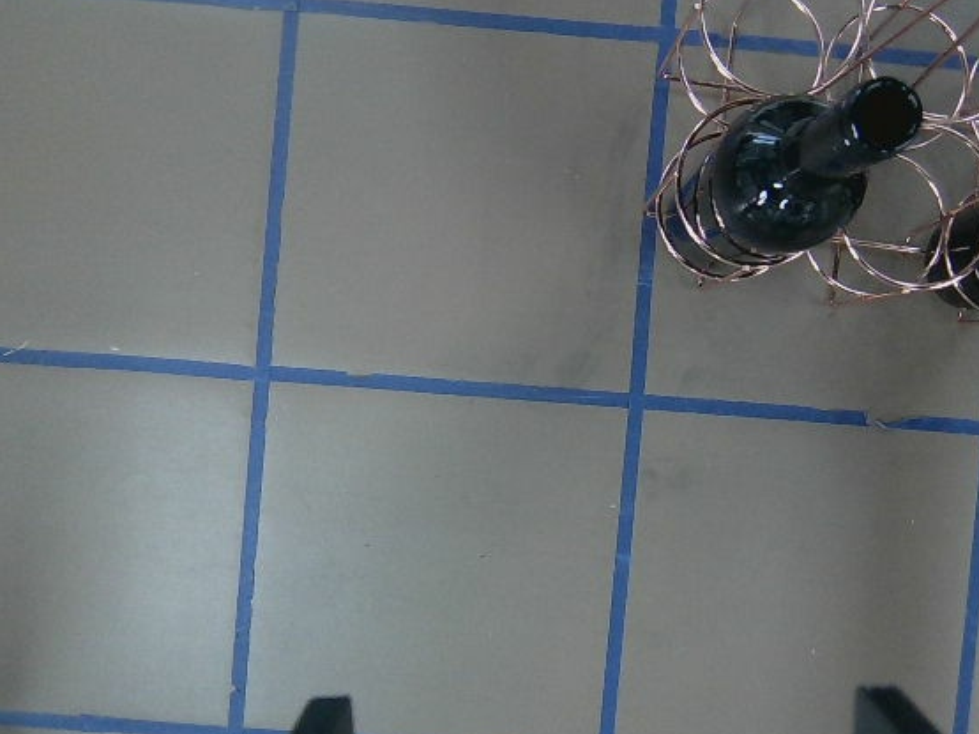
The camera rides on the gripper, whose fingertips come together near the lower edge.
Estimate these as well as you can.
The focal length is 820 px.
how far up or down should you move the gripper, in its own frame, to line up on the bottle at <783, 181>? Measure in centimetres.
13.7 centimeters up.
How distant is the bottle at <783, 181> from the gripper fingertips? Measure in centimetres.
Approximately 26.4 centimeters.
